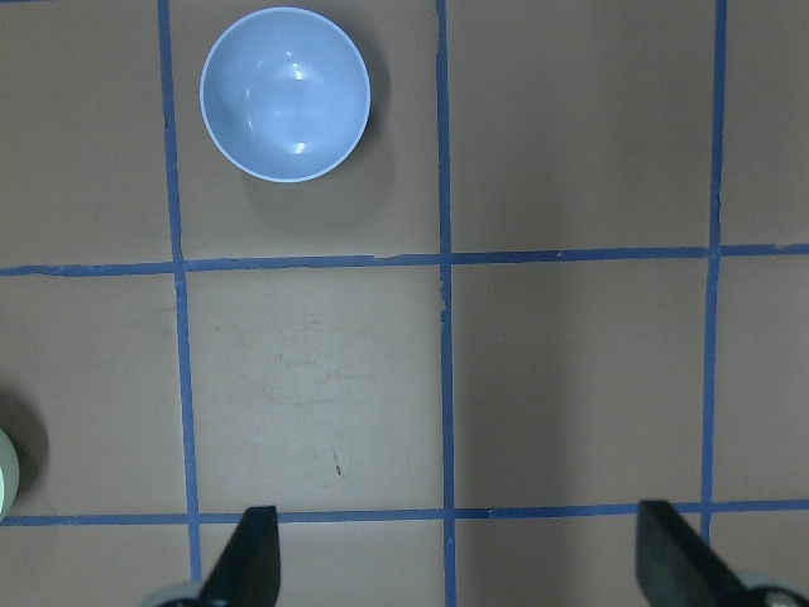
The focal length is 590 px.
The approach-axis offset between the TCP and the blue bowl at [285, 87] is 37.1 centimetres.
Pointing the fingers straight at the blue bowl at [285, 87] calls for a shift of 12.1 centimetres left and 20.5 centimetres up.
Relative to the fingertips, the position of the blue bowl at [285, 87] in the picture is higher.
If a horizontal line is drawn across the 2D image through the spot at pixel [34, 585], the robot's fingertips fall above it.
